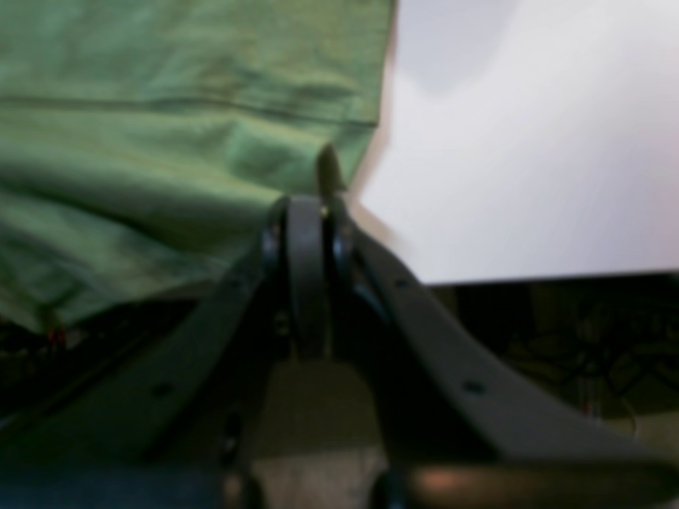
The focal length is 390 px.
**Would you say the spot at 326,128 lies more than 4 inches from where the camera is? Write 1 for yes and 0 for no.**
1

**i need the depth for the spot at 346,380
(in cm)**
About 98.4 centimetres.

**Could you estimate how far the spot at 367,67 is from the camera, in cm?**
19.1 centimetres, roughly.

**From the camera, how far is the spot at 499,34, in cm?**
It's about 20.9 centimetres away.

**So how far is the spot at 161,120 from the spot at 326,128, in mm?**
Somewhere around 75 millimetres.

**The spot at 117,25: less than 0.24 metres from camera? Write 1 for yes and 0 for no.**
1

